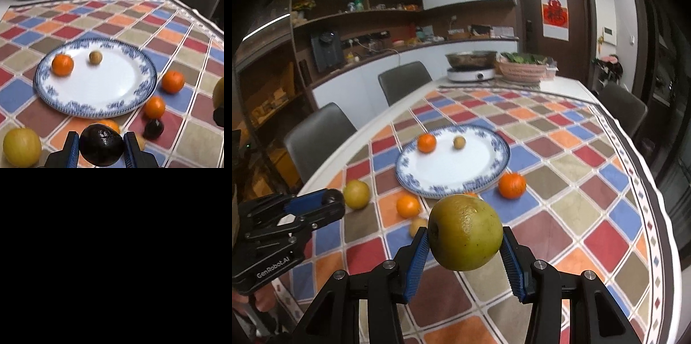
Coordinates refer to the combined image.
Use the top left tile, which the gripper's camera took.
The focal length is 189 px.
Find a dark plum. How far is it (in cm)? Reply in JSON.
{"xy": [101, 145], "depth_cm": 10.9}
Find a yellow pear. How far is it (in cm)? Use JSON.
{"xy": [22, 147], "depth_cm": 19.1}
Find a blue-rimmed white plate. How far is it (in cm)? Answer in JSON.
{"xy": [103, 84], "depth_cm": 32.4}
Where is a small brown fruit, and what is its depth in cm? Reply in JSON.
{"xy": [95, 57], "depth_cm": 35.3}
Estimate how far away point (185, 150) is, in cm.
23.4
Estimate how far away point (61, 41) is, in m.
0.44
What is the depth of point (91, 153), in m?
0.11
